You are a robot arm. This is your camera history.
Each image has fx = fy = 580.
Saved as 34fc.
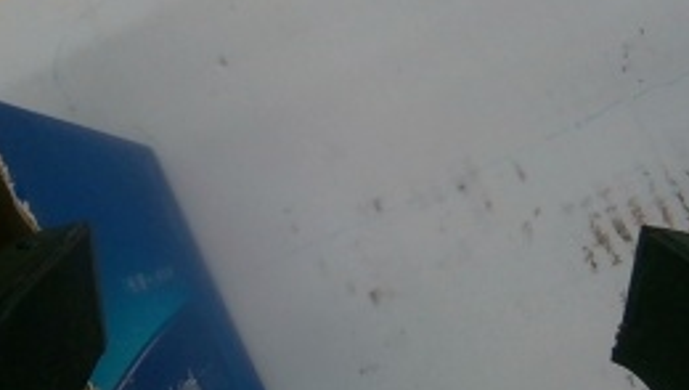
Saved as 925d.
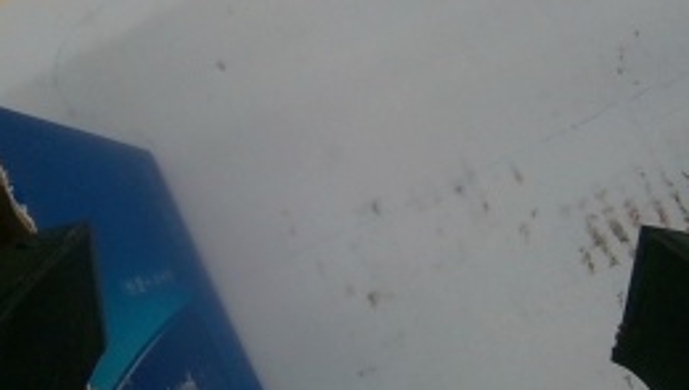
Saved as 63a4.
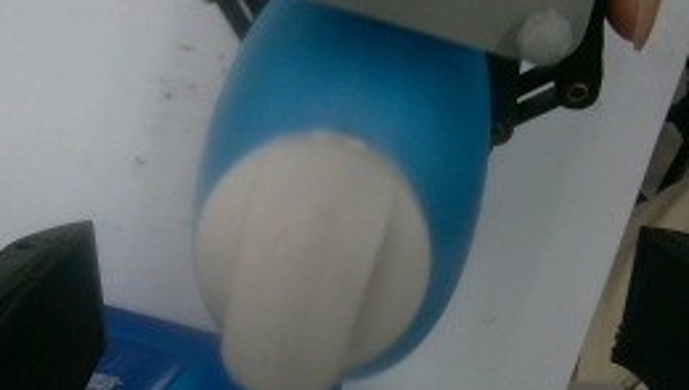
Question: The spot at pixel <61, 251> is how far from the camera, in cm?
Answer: It's 8.2 cm away.

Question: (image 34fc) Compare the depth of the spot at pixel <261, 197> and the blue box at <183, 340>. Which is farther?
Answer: The more distant is the spot at pixel <261, 197>.

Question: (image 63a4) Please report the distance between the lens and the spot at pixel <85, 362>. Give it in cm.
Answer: About 8.8 cm.

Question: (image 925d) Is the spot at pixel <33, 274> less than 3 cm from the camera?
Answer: no

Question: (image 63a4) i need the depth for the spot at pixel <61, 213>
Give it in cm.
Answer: Maybe 37.1 cm.

